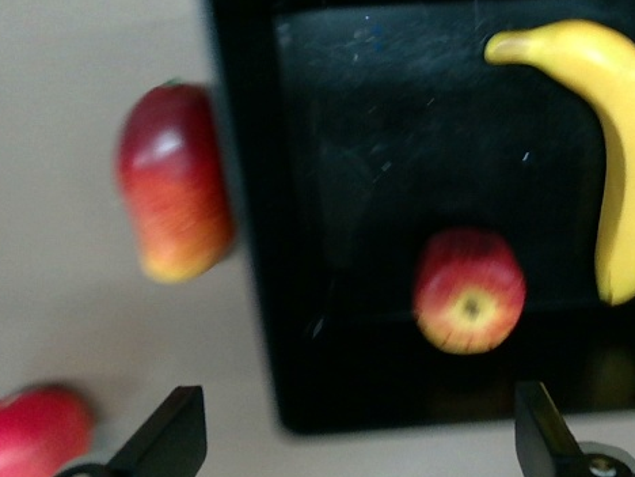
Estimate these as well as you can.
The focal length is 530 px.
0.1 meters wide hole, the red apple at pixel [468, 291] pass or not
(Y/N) Y
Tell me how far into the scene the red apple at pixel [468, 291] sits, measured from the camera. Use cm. 30.0 centimeters
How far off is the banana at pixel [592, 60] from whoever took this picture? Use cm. 28.7 centimeters
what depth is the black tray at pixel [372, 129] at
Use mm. 335 millimeters
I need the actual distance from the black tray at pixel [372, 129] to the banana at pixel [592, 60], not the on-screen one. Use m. 0.135 meters
